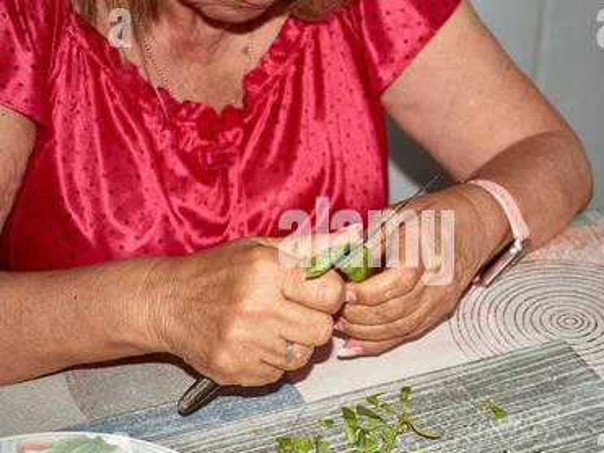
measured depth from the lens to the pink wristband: 105.7 cm.
